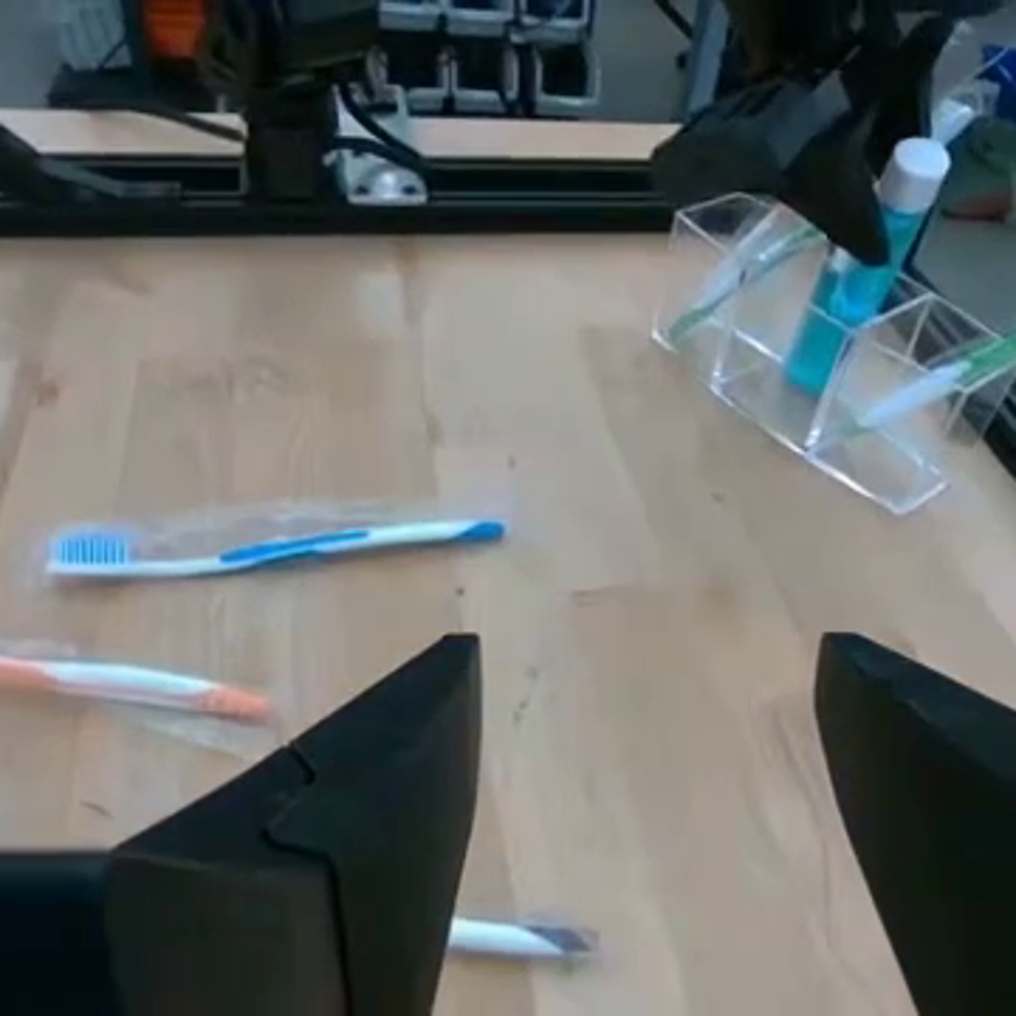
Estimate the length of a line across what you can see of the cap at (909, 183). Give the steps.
Physical size: about 3.0 cm
Edges: (898, 209), (930, 140)
Apparent size = sqrt((930 - 898)^2 + (209 - 140)^2) = 76 px
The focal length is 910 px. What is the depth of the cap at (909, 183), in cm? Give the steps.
Depth = focal length * physical size / apparent size = 910 * 3.0 / 76 = 35.9 cm
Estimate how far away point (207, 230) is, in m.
0.553
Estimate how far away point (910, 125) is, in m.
0.375
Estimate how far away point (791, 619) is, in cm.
38.8
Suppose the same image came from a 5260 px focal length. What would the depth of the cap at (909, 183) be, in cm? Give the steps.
Depth = focal length * physical size / apparent size = 5260 * 3.0 / 76 = 207.6 cm
